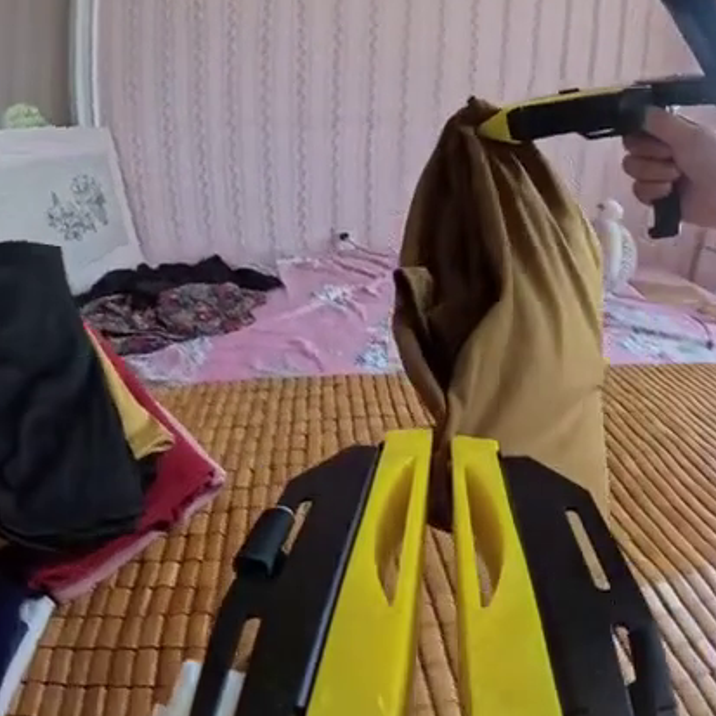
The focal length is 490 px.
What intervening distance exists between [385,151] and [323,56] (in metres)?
0.466

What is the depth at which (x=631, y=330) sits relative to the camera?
4.003ft

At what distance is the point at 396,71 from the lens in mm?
1795

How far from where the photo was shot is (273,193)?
1.999 meters

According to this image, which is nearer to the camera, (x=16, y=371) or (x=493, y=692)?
(x=493, y=692)

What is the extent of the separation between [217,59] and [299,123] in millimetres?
423

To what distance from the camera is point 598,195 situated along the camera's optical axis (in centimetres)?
204.1

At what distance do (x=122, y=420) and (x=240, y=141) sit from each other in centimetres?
165.7

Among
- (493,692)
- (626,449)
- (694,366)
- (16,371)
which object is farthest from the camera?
(694,366)

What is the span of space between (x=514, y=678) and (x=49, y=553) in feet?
1.685

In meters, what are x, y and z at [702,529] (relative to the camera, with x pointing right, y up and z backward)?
(0.463, -0.224, -0.518)

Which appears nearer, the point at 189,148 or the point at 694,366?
the point at 694,366

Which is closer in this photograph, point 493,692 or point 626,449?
point 493,692

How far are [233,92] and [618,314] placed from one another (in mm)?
1644

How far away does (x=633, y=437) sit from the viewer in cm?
74.0

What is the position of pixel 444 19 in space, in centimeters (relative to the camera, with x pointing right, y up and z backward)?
(28.1, 135.7, -168.9)

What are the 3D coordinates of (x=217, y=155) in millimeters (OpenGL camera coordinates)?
(-588, 828, -1906)

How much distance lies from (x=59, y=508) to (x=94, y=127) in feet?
6.207

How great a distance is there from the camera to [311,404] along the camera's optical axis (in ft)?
2.911

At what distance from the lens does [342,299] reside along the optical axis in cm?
147.4

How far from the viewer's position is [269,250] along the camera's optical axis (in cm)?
210.9

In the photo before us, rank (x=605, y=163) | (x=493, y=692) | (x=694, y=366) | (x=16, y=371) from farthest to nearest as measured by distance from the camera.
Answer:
(x=605, y=163)
(x=694, y=366)
(x=16, y=371)
(x=493, y=692)

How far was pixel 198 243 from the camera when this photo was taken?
81.15 inches
